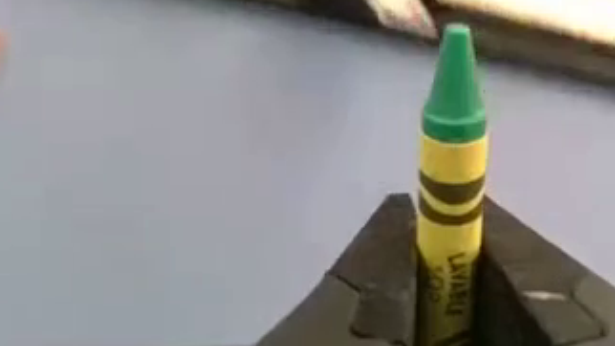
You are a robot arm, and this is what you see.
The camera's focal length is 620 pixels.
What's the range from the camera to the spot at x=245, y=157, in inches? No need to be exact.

Its depth is about 15 in.

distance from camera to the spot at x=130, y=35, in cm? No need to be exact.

It's roughly 44 cm from the lens.

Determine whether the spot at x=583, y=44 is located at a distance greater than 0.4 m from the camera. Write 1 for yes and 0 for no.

1

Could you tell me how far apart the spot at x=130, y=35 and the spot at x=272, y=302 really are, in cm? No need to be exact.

22 cm or so.

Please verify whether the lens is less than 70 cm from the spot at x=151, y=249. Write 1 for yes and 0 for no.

1

